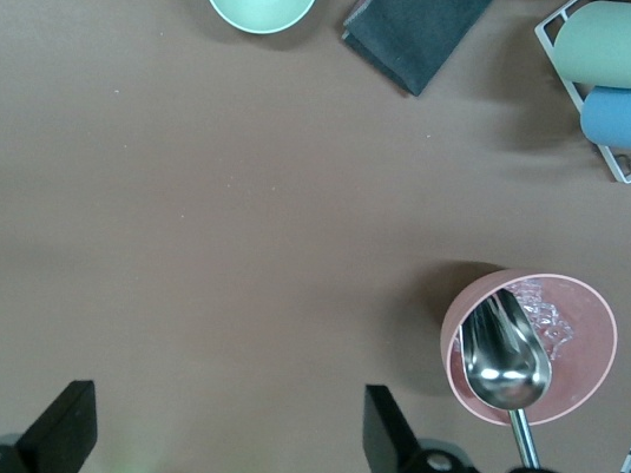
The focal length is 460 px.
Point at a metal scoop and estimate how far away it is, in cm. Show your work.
Pixel: (505, 367)
Opposite edges: (482, 399), (550, 362)
Size in the image = √((550 − 482)² + (399 − 362)²) = 77 px
Real size ≈ 8.9 cm
Distance from the camera = focal length × real size ÷ size in the image = 460 × 8.9 ÷ 77 = 53.2 cm
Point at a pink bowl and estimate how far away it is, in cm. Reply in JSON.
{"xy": [589, 347], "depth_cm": 55.4}
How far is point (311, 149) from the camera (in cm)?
55.0
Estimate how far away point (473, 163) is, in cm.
55.7
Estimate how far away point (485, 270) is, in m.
0.594
